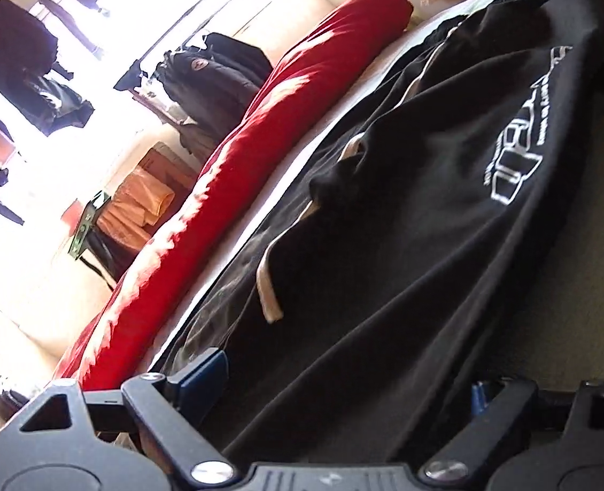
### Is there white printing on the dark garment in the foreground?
Yes, there is.

### Of the red bolster @ <248, 179> and the spot at pixel <341, 357>, which has the smaller depth?
The spot at pixel <341, 357>

### For the log: distance between the spot at pixel <117, 86> and the red bolster @ <248, 179>? A rough figure will do. Spell it out.
One thousand three hundred twenty-eight millimetres

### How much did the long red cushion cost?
The photo can't show what it cost.

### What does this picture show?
A tilted view past a gripper shows a black garment with white printing laid out beside a long red bolster, with more clothes hanging in a bright background.

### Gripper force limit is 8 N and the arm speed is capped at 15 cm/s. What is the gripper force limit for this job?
The gripper force limit is 8 N.

